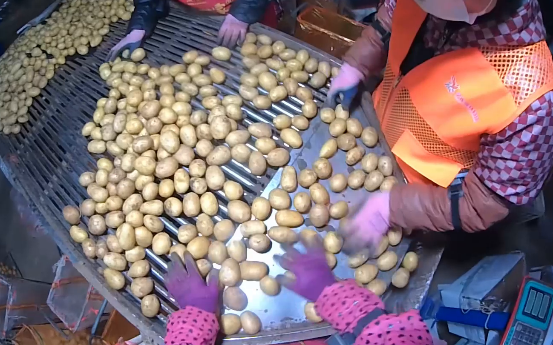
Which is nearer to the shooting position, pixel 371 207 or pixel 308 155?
pixel 371 207

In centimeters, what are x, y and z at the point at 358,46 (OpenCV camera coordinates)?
(22.6, -34.2, 62.6)

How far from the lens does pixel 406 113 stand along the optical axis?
19.35 inches

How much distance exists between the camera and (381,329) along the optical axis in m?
0.352

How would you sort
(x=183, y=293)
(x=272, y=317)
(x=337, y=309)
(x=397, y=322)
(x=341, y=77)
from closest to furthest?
(x=397, y=322)
(x=337, y=309)
(x=183, y=293)
(x=272, y=317)
(x=341, y=77)

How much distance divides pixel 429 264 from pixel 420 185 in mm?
414

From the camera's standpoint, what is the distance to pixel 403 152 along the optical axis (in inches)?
21.24

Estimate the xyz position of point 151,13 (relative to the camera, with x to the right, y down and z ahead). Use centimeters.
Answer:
(-45.8, -63.5, 79.2)

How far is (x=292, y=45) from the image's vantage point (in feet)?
2.715

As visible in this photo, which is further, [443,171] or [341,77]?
[341,77]

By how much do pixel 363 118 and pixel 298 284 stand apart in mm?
532

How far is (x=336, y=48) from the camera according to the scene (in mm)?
1049

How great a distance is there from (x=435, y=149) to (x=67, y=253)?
3.032ft

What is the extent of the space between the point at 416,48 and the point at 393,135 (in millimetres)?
260

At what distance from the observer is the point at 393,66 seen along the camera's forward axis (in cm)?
46.9

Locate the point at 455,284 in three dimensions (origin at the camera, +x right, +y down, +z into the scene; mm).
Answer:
(873, 501, 956)

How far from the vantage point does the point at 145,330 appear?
0.487 m

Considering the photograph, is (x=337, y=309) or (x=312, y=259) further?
(x=312, y=259)

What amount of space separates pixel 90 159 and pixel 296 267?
2.271ft

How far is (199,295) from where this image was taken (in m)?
0.511

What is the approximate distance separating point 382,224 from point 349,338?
0.271 m

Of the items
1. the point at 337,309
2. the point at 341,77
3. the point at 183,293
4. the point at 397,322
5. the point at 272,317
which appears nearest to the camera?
the point at 397,322

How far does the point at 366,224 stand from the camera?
1.880ft
